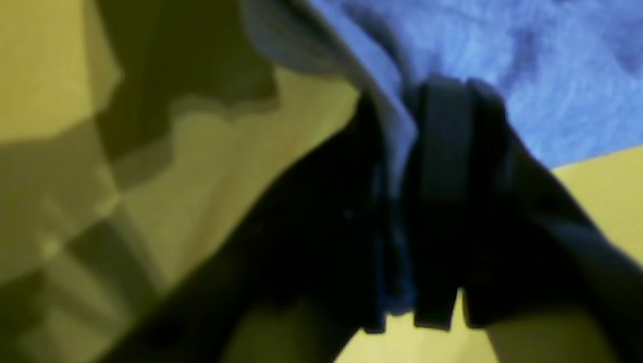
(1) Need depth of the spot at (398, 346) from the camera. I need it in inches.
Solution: I'd say 8in.
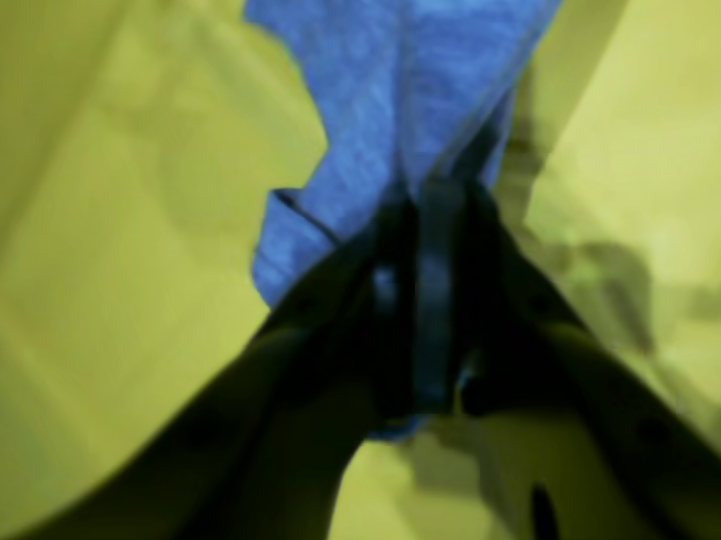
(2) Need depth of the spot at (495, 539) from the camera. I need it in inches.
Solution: I'd say 9in.
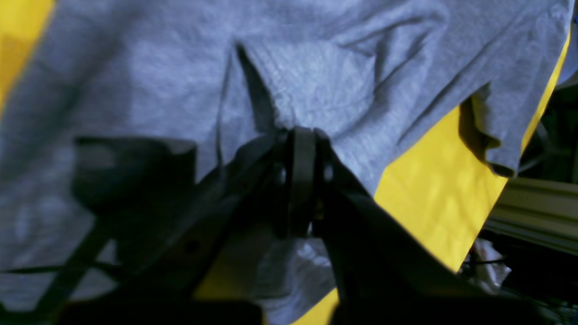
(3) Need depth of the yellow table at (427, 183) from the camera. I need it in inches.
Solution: I'd say 8in.
